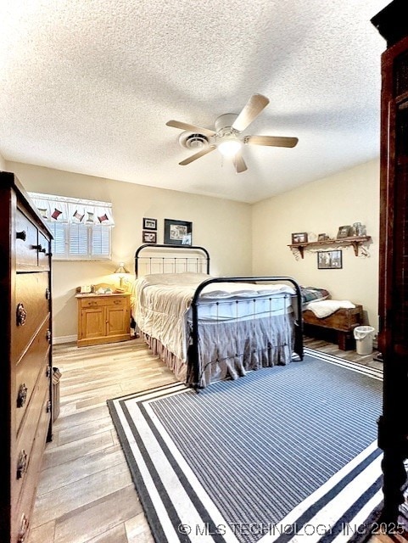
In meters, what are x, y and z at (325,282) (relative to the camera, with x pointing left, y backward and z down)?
(-2.22, -4.34, 0.19)

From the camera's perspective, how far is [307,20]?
1.51 m

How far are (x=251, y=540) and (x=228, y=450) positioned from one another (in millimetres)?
518

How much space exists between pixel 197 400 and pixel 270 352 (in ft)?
3.55

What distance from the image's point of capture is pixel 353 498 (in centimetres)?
119

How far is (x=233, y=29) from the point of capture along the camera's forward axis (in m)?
1.56

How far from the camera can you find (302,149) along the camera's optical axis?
3.24 meters

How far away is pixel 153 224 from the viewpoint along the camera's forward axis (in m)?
4.63

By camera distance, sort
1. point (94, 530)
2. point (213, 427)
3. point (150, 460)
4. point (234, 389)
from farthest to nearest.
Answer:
point (234, 389)
point (213, 427)
point (150, 460)
point (94, 530)

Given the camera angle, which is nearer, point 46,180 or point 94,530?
point 94,530

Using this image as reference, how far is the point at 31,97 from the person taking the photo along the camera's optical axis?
2.18 m

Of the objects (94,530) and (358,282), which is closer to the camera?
(94,530)

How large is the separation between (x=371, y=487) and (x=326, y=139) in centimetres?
335

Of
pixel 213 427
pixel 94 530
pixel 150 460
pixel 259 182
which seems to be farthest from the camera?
pixel 259 182

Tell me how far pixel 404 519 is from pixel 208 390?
1.51m

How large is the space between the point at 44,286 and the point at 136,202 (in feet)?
11.1

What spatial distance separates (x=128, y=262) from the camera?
4.41m

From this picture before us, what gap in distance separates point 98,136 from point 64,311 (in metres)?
2.72

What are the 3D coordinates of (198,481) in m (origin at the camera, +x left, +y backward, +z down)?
(0.03, -1.30, 1.15)

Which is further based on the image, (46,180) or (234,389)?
(46,180)

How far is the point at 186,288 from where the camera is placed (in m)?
3.03

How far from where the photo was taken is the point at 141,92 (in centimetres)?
211

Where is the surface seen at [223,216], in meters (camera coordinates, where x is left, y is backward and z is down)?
(-0.45, -5.52, -1.27)
